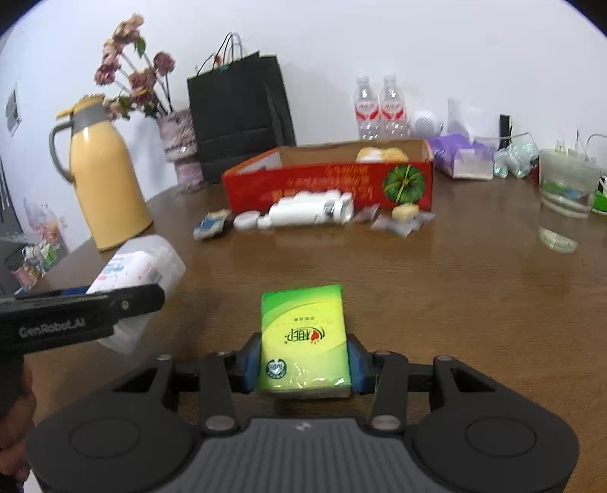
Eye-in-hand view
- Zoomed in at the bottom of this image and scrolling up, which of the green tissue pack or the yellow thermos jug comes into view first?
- The green tissue pack.
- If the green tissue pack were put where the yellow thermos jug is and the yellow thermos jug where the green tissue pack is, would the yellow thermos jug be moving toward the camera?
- Yes.
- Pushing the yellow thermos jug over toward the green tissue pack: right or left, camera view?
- Right.
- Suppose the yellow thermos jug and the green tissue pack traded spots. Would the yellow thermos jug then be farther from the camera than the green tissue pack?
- No.
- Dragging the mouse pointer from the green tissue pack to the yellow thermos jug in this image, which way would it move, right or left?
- Left.
